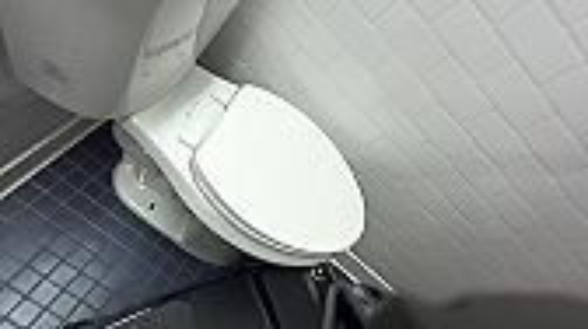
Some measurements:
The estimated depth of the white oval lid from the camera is 692 mm.
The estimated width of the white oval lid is 404 mm.
